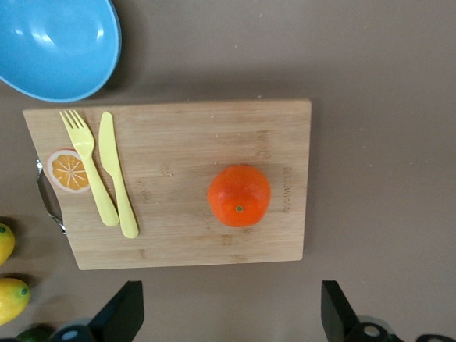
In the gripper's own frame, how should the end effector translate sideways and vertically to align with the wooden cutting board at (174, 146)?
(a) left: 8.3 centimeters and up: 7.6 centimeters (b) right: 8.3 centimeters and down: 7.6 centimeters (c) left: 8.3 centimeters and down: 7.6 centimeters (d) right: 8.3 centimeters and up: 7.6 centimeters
a
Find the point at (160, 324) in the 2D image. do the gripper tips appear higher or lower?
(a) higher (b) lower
a
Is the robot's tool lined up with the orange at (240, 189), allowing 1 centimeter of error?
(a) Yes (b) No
b
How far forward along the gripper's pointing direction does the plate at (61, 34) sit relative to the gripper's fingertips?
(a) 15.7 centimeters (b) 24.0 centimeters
a
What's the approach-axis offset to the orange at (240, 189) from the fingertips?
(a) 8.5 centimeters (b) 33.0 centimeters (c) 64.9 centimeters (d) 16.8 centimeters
d
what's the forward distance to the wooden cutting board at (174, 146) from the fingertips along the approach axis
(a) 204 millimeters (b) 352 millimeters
a
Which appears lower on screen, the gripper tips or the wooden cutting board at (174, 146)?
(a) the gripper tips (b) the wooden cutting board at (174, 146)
a
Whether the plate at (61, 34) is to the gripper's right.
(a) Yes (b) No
b
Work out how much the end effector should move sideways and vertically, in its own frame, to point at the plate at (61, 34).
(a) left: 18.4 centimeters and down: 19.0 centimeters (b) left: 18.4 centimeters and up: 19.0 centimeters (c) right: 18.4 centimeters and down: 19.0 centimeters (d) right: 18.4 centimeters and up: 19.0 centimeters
b
